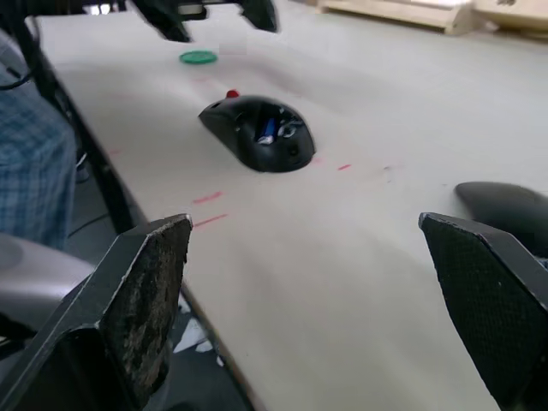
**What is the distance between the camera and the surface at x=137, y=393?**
Approximately 63 millimetres

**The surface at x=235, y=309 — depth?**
Approximately 149 millimetres

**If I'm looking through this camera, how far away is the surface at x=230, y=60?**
Approximately 455 millimetres

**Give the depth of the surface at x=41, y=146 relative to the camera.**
Approximately 677 millimetres

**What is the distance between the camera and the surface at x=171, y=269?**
Approximately 83 millimetres

